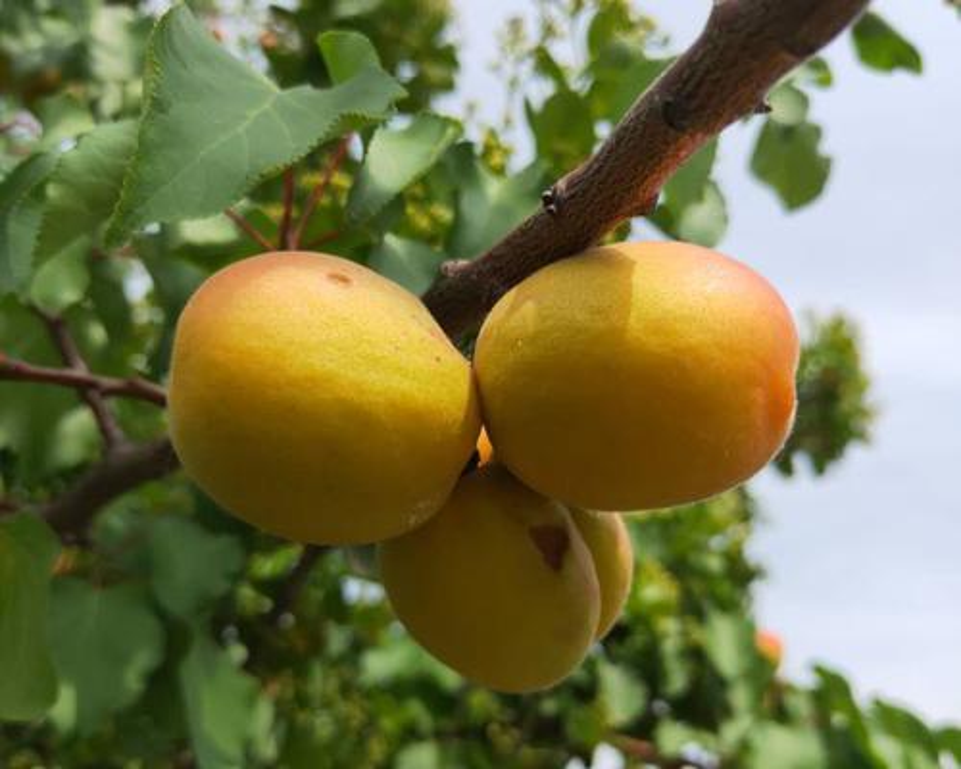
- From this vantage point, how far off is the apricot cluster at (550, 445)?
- Approximately 29.6 centimetres.
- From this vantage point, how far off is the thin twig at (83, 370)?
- Approximately 41.2 centimetres.
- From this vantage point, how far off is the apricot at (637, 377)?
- Approximately 28.9 centimetres.
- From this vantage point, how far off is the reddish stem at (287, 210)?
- Approximately 35.7 centimetres.
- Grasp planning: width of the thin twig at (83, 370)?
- Approximately 0.4 centimetres.
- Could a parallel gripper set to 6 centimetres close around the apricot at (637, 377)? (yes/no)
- Yes.
